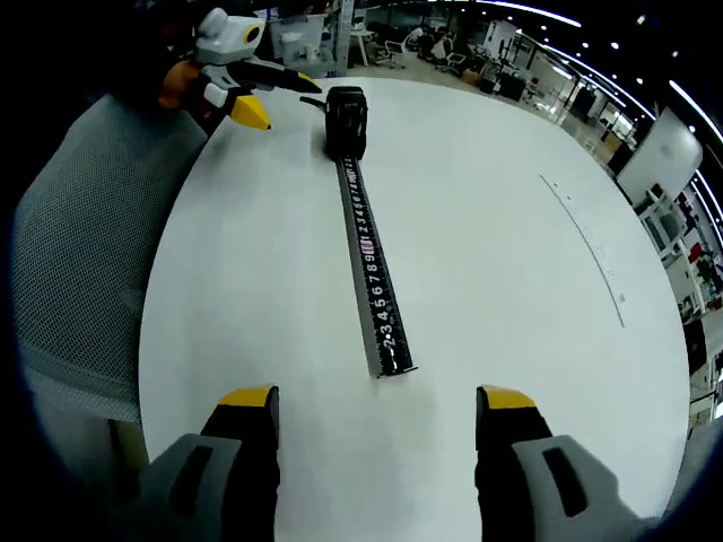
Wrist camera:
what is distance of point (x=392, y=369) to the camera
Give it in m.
Roughly 0.148 m.
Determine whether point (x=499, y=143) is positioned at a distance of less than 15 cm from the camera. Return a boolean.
False
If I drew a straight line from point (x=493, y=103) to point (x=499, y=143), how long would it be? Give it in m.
Roughly 0.360 m.
